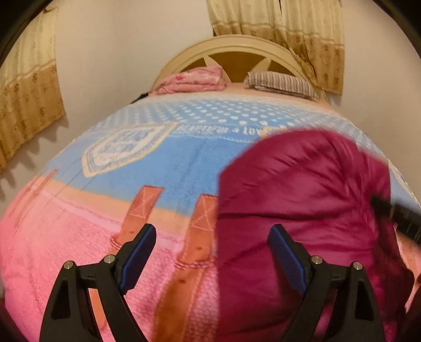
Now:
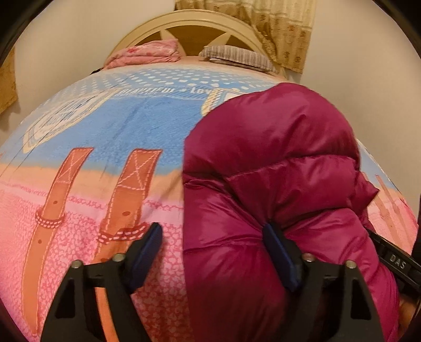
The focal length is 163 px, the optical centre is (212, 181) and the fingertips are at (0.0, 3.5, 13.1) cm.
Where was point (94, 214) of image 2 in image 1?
[170, 246]
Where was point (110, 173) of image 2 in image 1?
[183, 214]
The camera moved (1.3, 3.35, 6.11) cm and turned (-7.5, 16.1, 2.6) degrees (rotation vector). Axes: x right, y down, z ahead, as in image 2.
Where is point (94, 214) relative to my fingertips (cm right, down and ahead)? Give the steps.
Same point in image 1: (170, 246)
Lens distortion: too large to triangulate
Depth by eye: about 13.5 cm
Right of the camera: about -12.4 cm
Down from the camera: about 3.4 cm
From the fingertips = (right, down, depth) - fingertips = (-12.4, 3.4, 13.5) - (0.0, 3.5, 13.1) = (-12.4, -0.1, 0.4) cm
Would closing now pinch that exact spot? no
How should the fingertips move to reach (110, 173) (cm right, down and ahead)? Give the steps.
Same point in image 1: (183, 214)
Lens distortion: too large to triangulate
Depth by eye: about 17.4 cm
Right of the camera: about -12.6 cm
Down from the camera: about -1.0 cm
From the fingertips = (right, down, depth) - fingertips = (-12.6, -1.0, 17.4) - (0.0, 3.5, 13.1) = (-12.6, -4.5, 4.3) cm
Would closing now pinch that exact spot? no
